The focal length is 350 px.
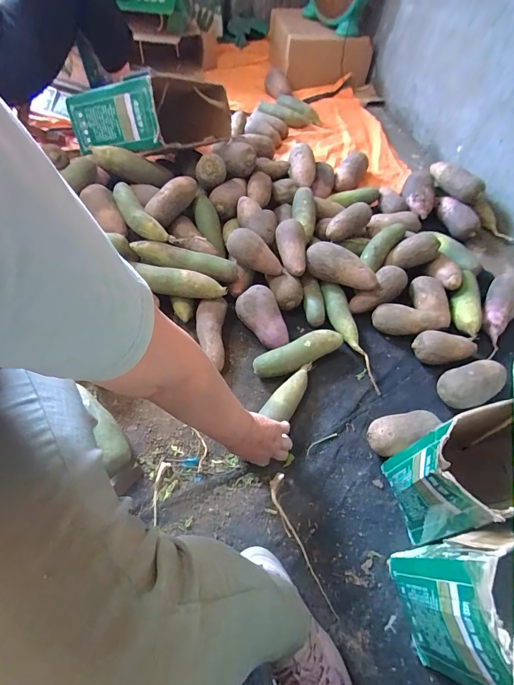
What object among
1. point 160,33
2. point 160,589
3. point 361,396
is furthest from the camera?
point 160,33

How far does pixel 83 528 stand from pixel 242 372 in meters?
0.556

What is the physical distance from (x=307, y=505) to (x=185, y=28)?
1.493 m

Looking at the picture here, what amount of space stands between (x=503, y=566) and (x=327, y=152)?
117.3 cm

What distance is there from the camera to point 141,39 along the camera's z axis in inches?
47.37

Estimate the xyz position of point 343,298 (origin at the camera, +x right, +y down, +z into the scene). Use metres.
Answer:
(0.195, -0.100, 0.788)

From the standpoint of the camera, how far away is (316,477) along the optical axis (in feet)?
2.037

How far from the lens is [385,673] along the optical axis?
0.477 meters

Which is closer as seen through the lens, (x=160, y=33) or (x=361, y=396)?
(x=361, y=396)

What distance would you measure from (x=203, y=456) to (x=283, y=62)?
138.7cm

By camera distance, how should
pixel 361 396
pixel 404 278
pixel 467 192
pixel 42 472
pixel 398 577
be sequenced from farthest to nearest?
pixel 467 192 → pixel 404 278 → pixel 361 396 → pixel 398 577 → pixel 42 472

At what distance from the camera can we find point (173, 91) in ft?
3.073

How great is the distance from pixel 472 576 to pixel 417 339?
459 mm

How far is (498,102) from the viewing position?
2.857ft

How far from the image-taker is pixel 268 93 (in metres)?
1.322

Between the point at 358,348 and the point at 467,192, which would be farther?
the point at 467,192

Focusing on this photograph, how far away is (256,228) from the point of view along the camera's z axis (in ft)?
2.660

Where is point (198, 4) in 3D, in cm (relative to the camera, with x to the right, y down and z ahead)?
(-22.1, -127.5, 131.1)

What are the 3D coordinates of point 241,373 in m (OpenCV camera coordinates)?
(-0.032, 0.066, 0.732)

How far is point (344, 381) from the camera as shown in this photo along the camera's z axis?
0.720 meters

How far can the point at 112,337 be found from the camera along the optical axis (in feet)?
0.683

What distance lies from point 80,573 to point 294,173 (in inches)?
39.29
